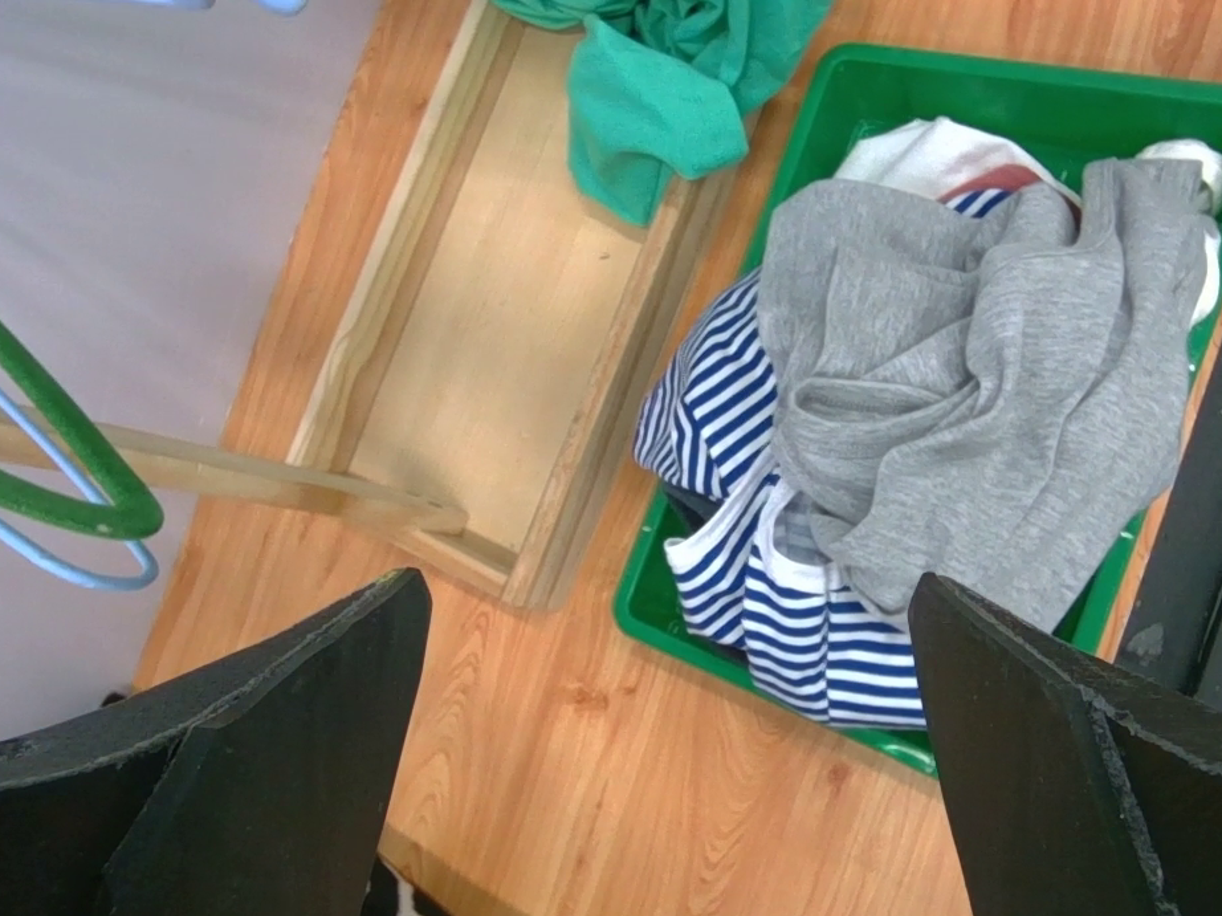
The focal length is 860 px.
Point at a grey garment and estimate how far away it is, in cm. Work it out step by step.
Position in the image: (976, 336)
Endpoints: (779, 395), (1186, 395)
Size in the image = 1186 − 779 = 407 px
Physical size ≈ 16.2 cm
Distance = focal length × physical size / size in the image = 860 × 16.2 / 407 = 34.2 cm
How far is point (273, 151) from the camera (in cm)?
71.1
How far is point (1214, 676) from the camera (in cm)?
43.6
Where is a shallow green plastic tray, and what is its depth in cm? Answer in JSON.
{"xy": [1076, 114], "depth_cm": 47.0}
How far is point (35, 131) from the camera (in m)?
0.562
